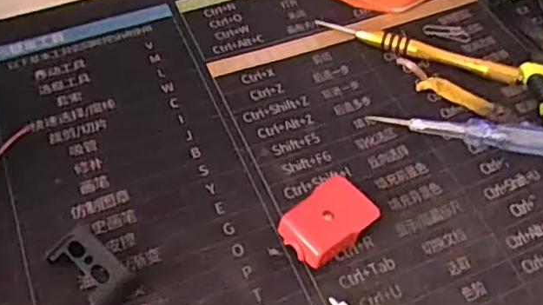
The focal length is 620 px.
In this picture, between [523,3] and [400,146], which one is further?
[523,3]

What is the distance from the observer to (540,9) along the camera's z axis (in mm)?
367

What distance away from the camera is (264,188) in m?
0.294

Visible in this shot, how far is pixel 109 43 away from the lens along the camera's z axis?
351mm

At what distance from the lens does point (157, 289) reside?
26.4cm

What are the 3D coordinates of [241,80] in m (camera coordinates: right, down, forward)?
(-0.016, -0.039, 0.335)

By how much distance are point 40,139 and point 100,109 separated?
0.108 feet

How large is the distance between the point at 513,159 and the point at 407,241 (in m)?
0.073

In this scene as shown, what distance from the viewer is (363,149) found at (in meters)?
0.308

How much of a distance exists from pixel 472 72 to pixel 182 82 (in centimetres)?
15.9

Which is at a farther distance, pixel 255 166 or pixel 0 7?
pixel 0 7

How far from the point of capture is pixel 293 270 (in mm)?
271

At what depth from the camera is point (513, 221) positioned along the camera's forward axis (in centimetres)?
28.6

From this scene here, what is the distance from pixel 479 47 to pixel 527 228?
0.118 meters

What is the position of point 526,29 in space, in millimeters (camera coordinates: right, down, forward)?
(147, -71, 351)

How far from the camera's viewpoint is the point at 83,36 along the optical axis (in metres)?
0.355

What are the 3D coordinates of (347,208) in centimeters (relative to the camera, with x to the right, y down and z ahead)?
(3.4, 2.5, 27.7)

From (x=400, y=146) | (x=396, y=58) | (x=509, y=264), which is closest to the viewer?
(x=509, y=264)

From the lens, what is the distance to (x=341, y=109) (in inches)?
12.82

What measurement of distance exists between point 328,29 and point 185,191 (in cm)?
13.1

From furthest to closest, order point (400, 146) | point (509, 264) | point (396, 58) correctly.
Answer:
point (396, 58)
point (400, 146)
point (509, 264)

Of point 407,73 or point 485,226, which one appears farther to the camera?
point 407,73

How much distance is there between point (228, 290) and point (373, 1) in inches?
7.58
